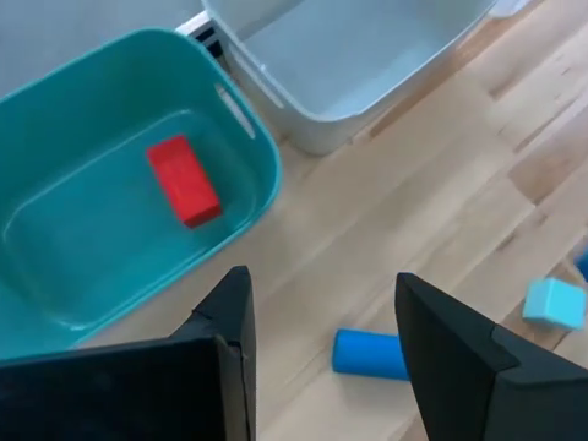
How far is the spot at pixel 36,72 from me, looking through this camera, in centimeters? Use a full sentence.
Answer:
Along the camera's viewing axis, the spot at pixel 36,72 is 34.2 cm out.
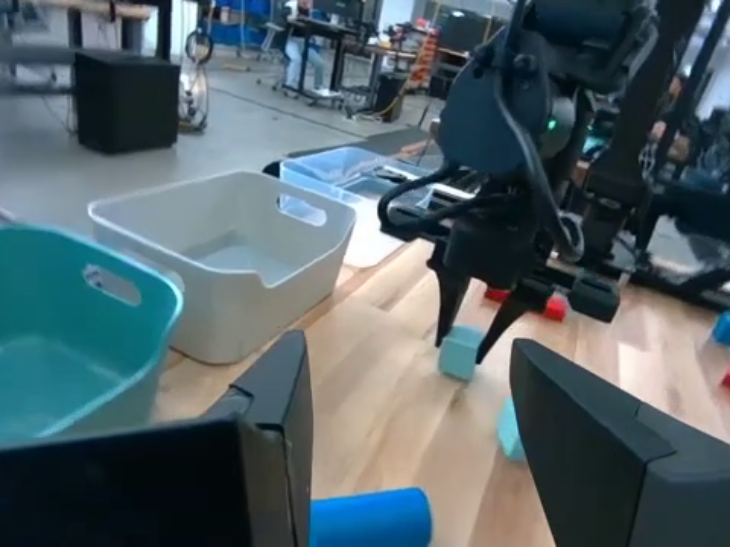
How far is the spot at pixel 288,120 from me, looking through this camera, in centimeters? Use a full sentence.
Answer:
Along the camera's viewing axis, the spot at pixel 288,120 is 457.2 cm out.
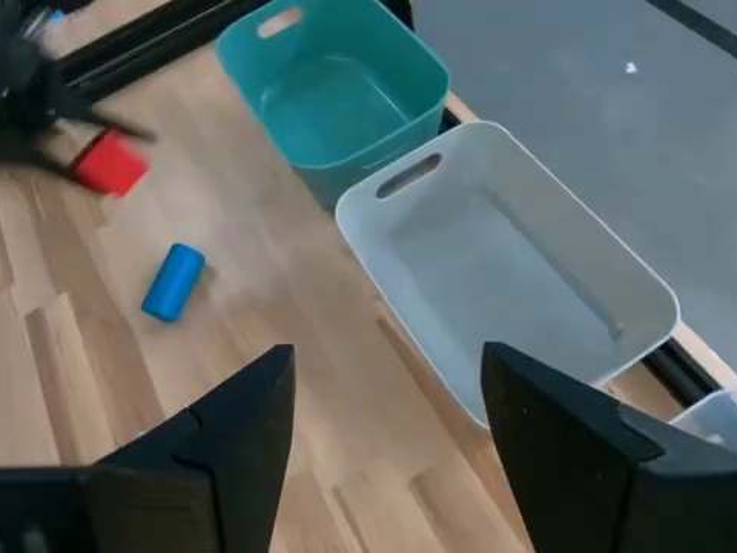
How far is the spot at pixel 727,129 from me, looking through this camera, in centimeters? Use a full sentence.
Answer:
Along the camera's viewing axis, the spot at pixel 727,129 is 144.1 cm out.
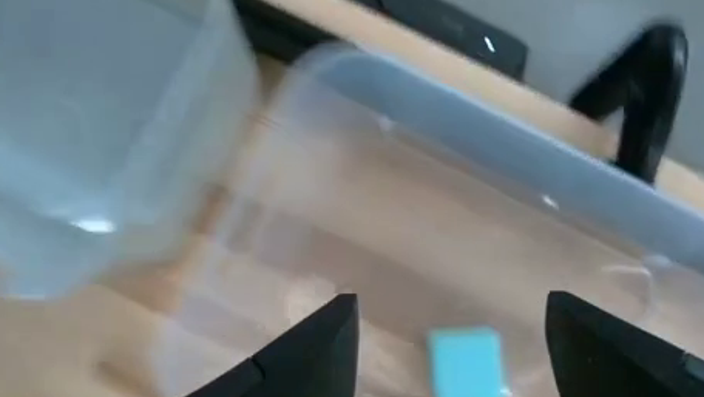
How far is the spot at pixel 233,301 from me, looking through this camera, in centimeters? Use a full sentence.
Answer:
Along the camera's viewing axis, the spot at pixel 233,301 is 26.4 cm out.
